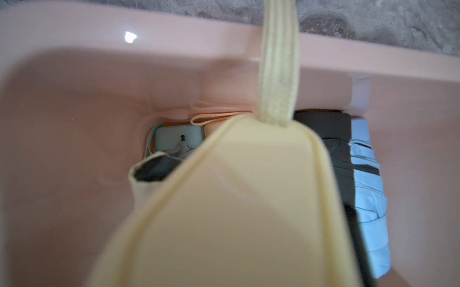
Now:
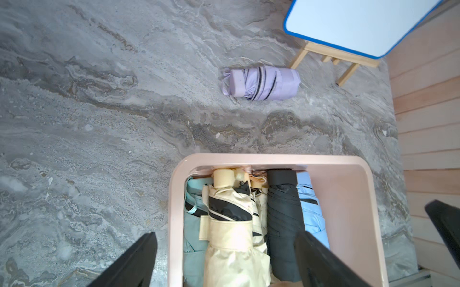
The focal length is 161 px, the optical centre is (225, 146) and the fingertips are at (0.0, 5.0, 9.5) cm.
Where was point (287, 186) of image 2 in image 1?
[333, 142]
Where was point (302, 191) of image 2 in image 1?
[355, 153]
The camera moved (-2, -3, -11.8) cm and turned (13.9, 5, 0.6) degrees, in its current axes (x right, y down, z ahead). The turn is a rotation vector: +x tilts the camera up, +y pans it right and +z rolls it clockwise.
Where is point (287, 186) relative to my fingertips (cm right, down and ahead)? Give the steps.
In image 1: (333, 142)
Lens distortion: small
With the camera's turn undone = (333, 142) rotated by (-13.9, -5, -0.6) degrees = (316, 180)
Shift in x = 316 - 287 = 29 px
Pixels from centre = 316 - 225 = 91 px
Depth = (focal length * move right - pixels from centre * move ahead) / shift = (161 * (-2) - 91 * (-11.8)) / 29 = (-322 - (-1073.8)) / 29 = 751.8 / 29 = 25.9 cm
Right of the camera ~ 9.8 cm
Down from the camera ~ 5.9 cm
Offset = (right, down, depth) - fingertips = (9.8, 5.9, 25.9) - (0.0, 5.0, 9.5) = (9.8, 0.9, 16.4) cm
Would closing now pinch that exact spot? no
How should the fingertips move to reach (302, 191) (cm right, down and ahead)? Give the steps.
In image 1: (355, 153)
Lens distortion: small
With the camera's turn undone = (355, 153) rotated by (-13.9, -5, -0.6) degrees = (338, 190)
Shift in x = 338 - 302 = 36 px
Pixels from centre = 338 - 225 = 113 px
Depth = (focal length * move right - pixels from centre * move ahead) / shift = (161 * (-2) - 113 * (-11.8)) / 36 = (-322 - (-1333.4)) / 36 = 1011.4 / 36 = 28.1 cm
Right of the camera ~ 13.3 cm
Down from the camera ~ 7.4 cm
Offset = (right, down, depth) - fingertips = (13.3, 7.4, 28.1) - (0.0, 5.0, 9.5) = (13.3, 2.4, 18.6) cm
Would closing now pinch that exact spot? no
